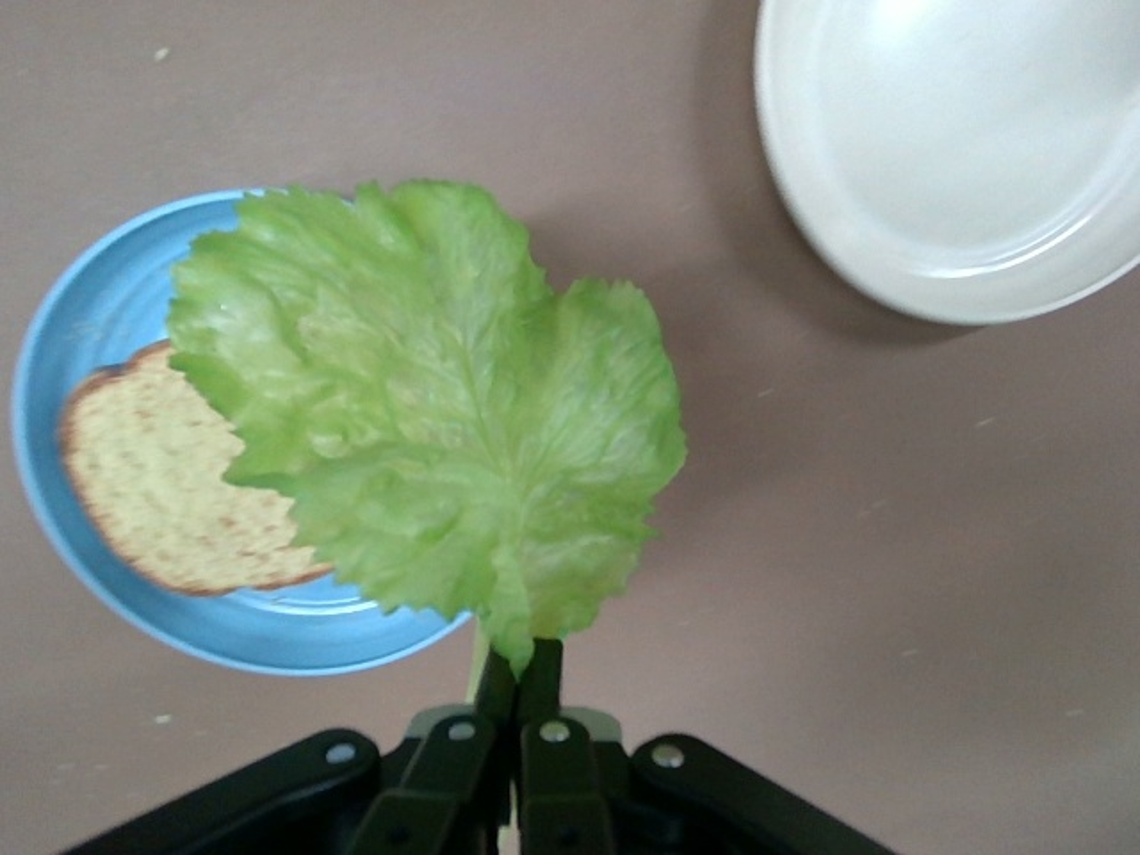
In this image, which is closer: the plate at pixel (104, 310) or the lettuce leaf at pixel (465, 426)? The lettuce leaf.
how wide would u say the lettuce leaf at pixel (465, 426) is 105 mm.
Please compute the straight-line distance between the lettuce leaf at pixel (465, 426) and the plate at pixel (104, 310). 201 mm.
